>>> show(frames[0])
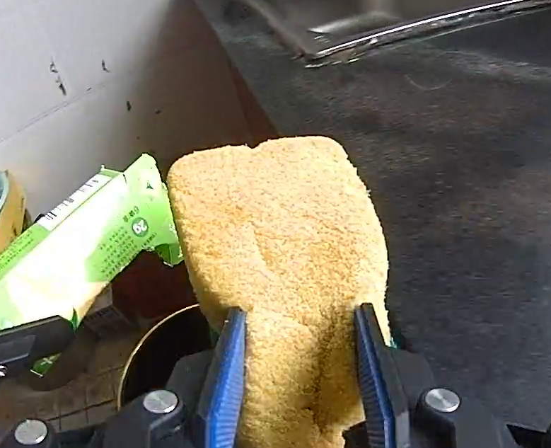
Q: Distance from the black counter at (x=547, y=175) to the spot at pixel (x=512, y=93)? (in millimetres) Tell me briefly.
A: Roughly 101 mm in a straight line.
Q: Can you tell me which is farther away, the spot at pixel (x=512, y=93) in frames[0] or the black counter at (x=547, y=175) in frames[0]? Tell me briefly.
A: the spot at pixel (x=512, y=93) in frames[0]
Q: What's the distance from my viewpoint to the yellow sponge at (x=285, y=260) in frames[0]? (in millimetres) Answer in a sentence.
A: I'd say 128 mm.
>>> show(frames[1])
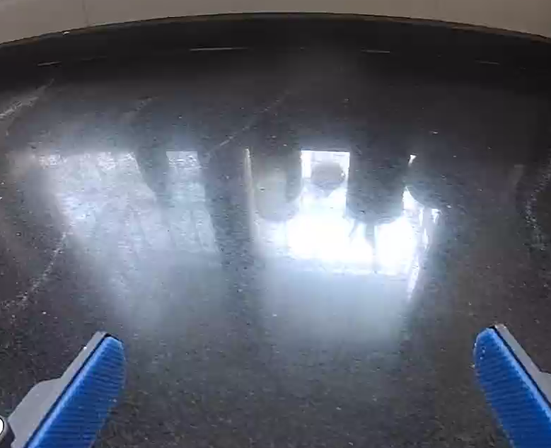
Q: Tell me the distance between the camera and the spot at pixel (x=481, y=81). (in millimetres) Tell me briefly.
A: 419 mm.
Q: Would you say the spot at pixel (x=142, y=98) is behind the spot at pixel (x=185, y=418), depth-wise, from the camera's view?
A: yes
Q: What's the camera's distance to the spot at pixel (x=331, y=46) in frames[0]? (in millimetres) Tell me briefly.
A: 399 mm from the camera.
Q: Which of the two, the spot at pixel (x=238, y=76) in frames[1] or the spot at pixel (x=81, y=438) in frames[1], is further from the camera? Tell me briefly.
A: Farther: the spot at pixel (x=238, y=76) in frames[1]
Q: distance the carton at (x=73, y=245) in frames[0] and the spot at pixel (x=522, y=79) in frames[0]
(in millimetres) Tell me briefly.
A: approx 351 mm
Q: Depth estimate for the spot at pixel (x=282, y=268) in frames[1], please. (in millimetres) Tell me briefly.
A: Looks like 270 mm.
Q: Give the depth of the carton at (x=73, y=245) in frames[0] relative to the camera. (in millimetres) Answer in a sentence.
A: I'd estimate 183 mm.
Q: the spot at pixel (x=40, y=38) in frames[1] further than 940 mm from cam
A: no
